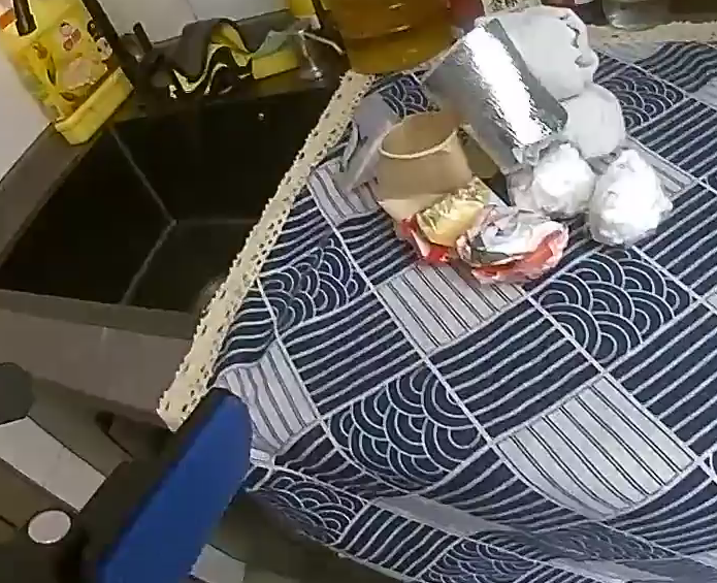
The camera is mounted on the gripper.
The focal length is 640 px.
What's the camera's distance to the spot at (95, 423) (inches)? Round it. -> Depth: 23 in.
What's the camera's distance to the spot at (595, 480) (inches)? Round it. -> Depth: 12 in.
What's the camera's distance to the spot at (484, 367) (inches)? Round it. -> Depth: 14 in.
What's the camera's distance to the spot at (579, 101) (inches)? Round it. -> Depth: 16 in.
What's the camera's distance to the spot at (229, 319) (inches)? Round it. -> Depth: 18 in.
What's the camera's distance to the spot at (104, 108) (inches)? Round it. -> Depth: 33 in.
